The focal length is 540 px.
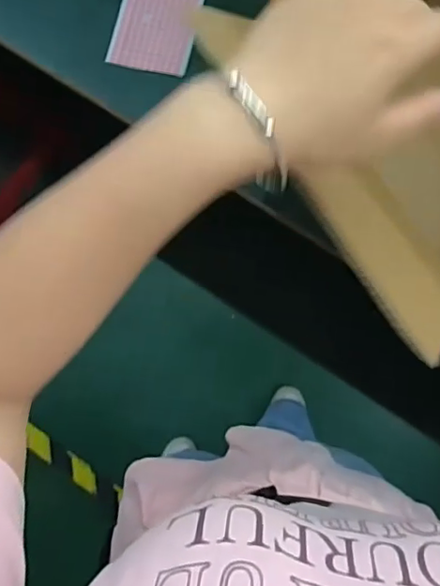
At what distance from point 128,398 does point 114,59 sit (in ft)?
2.900

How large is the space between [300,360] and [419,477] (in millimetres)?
365

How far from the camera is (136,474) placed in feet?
1.707

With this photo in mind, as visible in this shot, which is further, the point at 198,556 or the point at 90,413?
the point at 90,413

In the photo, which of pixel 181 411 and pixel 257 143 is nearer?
pixel 257 143

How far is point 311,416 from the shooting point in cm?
135.8

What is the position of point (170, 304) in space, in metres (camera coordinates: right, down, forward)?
(-0.121, 0.024, 1.356)

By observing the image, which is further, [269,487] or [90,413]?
[90,413]

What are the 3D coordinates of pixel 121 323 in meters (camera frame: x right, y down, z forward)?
(-0.240, 0.069, 1.355)

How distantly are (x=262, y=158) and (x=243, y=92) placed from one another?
30 millimetres

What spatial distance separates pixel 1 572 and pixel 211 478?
26.8cm

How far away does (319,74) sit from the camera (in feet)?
0.765

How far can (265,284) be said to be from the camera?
1.335m

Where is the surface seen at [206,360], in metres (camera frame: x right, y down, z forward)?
(-0.031, 0.164, 1.386)

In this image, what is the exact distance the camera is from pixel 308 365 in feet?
4.431

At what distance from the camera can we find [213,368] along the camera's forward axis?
1386 millimetres

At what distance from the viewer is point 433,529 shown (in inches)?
10.90

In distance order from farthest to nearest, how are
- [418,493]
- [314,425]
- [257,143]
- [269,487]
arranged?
[314,425], [418,493], [269,487], [257,143]

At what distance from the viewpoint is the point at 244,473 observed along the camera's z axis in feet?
1.562

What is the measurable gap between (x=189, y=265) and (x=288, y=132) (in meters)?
1.099

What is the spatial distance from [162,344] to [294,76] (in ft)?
3.858

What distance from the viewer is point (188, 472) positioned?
1.670 ft

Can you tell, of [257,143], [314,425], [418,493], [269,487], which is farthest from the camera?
[314,425]
